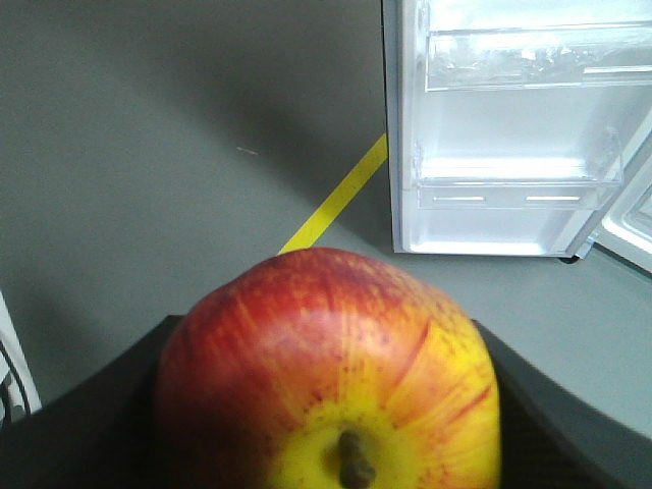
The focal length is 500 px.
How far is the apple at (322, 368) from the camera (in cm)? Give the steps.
Physical span ≈ 6.3 cm
Edges: (158, 368), (492, 368)
Apparent span = 492 - 158 = 334 px
Distance from the camera = focal length × physical span / apparent span = 500 × 6.3 / 334 = 9.4 cm
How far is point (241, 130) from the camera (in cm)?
147.3
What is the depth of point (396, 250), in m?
1.148
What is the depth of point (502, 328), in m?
1.118
